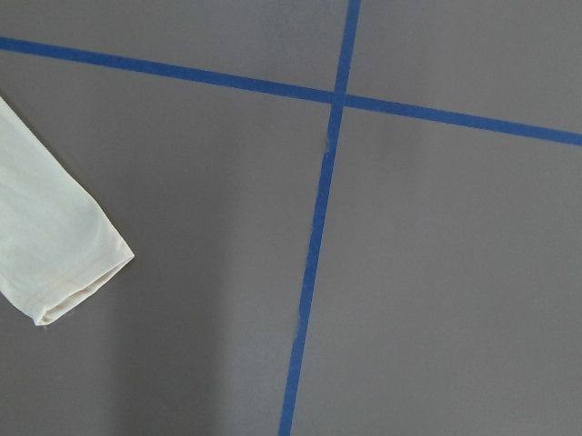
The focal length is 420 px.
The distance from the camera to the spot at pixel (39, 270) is 0.338 metres.
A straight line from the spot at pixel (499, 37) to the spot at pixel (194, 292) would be 0.331 metres long.
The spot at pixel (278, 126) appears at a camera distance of 0.346 metres.
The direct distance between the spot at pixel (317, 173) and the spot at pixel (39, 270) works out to 0.238 metres.
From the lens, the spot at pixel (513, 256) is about 0.357 metres away.
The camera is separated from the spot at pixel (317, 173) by 0.348 metres.
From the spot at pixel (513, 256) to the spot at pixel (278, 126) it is 0.227 metres.
